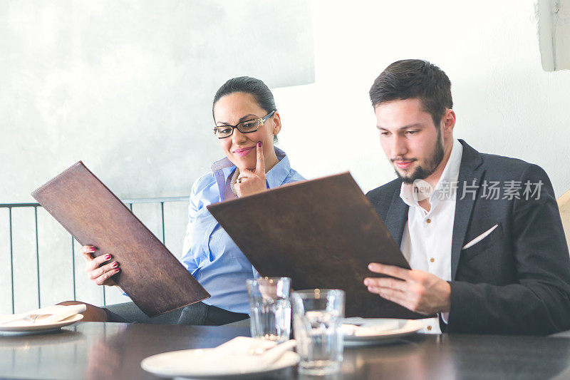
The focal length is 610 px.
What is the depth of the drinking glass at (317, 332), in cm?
87.1
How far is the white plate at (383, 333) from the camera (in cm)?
106.8
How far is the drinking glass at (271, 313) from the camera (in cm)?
98.4
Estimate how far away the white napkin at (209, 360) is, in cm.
87.1
